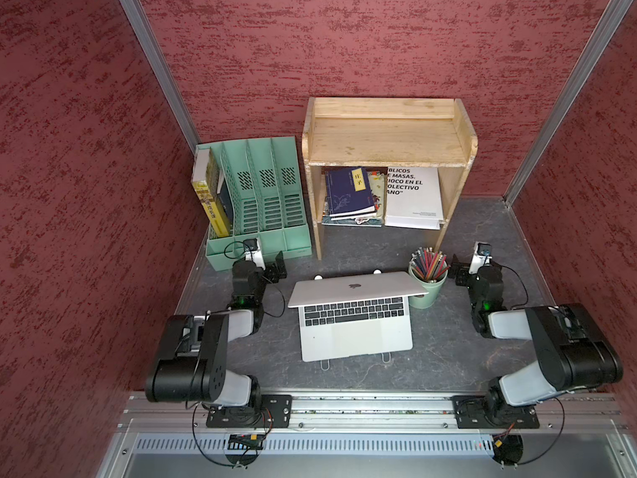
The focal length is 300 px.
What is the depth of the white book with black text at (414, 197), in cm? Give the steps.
True size: about 16.2 cm
Opposite edges: (385, 196), (442, 198)
Size in the image = sqrt((442 - 385)^2 + (198 - 196)^2) = 57 px
Distance = focal length * true size / size in the image = 300 * 16.2 / 57 = 85.3 cm
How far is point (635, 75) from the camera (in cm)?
72.2
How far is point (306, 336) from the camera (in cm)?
82.8
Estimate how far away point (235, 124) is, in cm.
101.7
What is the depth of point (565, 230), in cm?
94.8
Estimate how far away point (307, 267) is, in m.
1.026
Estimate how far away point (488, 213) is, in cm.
118.3
